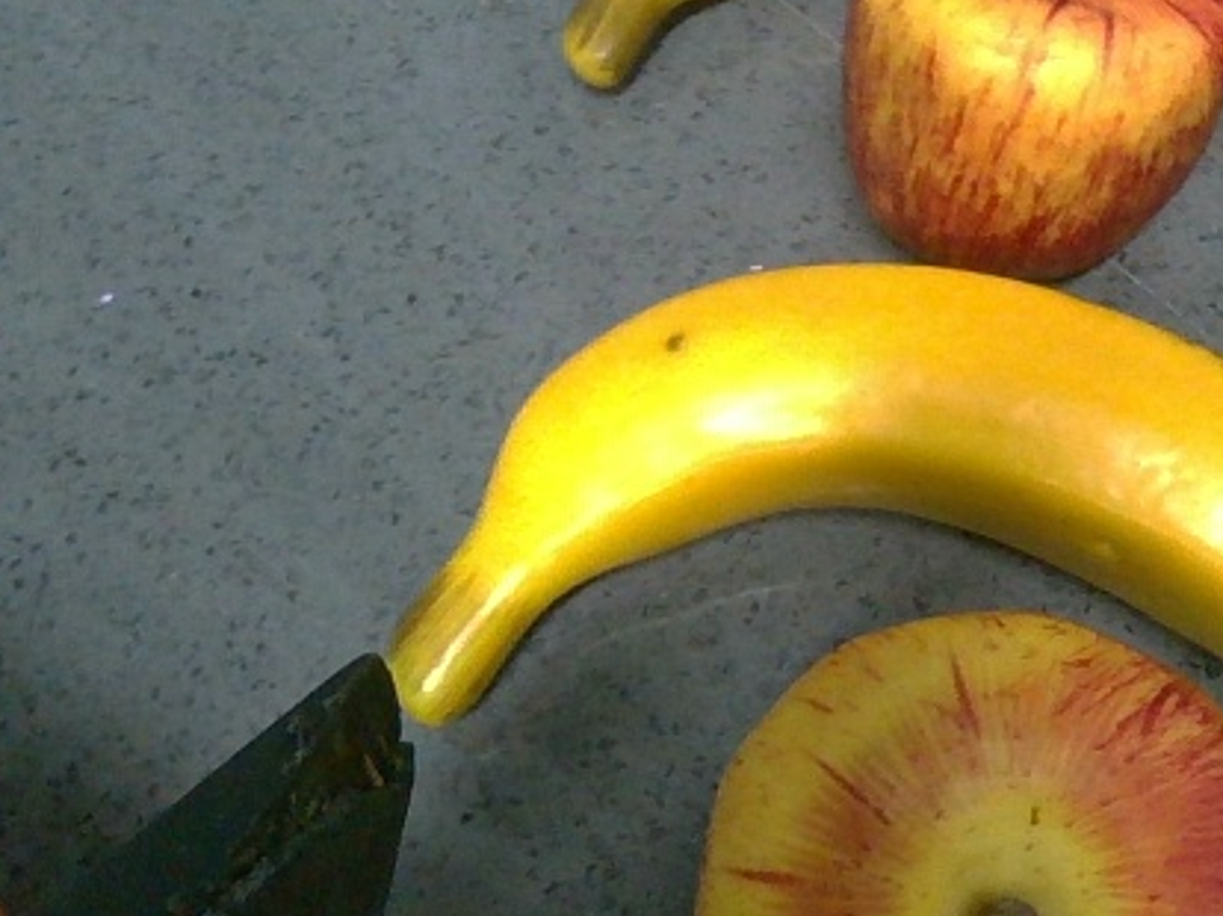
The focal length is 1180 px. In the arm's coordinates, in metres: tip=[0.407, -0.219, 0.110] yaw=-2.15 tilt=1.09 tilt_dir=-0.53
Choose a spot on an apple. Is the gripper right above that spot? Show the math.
Apple: pixel (1014, 882)
Spot straight below the gripper: (863, 767)
Offset right in the picture ≈ 0.016 m
Offset up in the picture ≈ -0.011 m
Picture right, in the arm's axes = (cos(yaw), sin(yaw)) = (cos(-2.15), sin(-2.15)) = (-0.547, -0.837)
Picture up, in the arm's axes = (-sin(yaw), cos(yaw)) = (0.837, -0.547)
Move = offset right · picture right + offset up · picture up = 0.016 · (-0.547, -0.837) + (-0.011) · (0.837, -0.547) = (-0.018, -0.007) m
Goal = tip + move = (0.407, -0.219) + (-0.018, -0.007) = (0.389, -0.226) m
Distance to move = √((-0.018)² + (-0.007)²) = 0.019 m
Lined up (within 0.02 m)? 0.019 < 0.02, so yes
